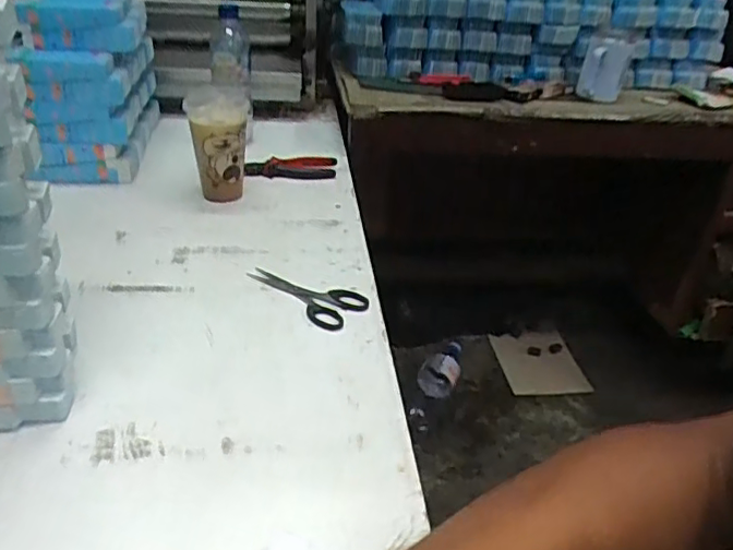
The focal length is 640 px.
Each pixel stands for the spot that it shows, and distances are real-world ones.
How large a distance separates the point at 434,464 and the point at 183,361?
2.764 ft

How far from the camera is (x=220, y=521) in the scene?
46.9 cm

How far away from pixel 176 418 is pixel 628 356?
1208mm

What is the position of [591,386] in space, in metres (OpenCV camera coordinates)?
(0.565, 0.280, 1.614)

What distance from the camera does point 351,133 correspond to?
108.6 centimetres

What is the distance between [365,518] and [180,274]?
1.358ft

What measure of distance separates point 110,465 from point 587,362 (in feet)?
4.505

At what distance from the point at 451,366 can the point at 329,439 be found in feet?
3.391

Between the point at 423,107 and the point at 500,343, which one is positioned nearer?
the point at 423,107

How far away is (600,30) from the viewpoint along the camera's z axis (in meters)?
1.165

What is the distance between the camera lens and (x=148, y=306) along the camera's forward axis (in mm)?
704

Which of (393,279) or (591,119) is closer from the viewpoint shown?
(591,119)

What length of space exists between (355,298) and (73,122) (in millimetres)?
526

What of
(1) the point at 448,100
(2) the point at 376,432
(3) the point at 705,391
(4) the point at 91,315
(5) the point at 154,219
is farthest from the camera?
(3) the point at 705,391

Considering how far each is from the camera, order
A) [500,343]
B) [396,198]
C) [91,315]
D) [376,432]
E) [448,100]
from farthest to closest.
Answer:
[500,343], [396,198], [448,100], [91,315], [376,432]

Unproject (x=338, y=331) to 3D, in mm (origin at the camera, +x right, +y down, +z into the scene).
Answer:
(-29, 59, 678)

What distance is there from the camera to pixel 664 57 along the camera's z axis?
4.110 feet

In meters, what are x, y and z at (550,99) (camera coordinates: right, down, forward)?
(0.325, -0.310, 1.140)

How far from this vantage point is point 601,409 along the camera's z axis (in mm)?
1541

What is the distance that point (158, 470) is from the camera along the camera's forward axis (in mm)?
507

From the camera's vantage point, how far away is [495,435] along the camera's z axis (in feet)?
4.756

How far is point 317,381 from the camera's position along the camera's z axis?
0.618 metres
